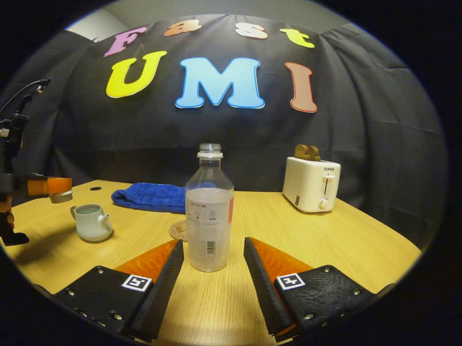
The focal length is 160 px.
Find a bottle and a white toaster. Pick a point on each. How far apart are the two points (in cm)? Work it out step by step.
Bottle: pixel (208, 186), depth ≈ 15.9 cm
White toaster: pixel (312, 176), depth ≈ 35.2 cm
Gap across the image ≈ 26.3 cm
Depth gap = 35.2 − 15.9 = 19.3 cm
Total distance = √(gap across the image² + depth gap²) = √(26.3² + 19.3²) = 32.6 cm
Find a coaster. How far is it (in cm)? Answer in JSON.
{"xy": [178, 231], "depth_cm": 31.1}
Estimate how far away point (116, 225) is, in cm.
30.9
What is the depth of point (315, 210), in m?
0.362
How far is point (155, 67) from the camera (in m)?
0.547
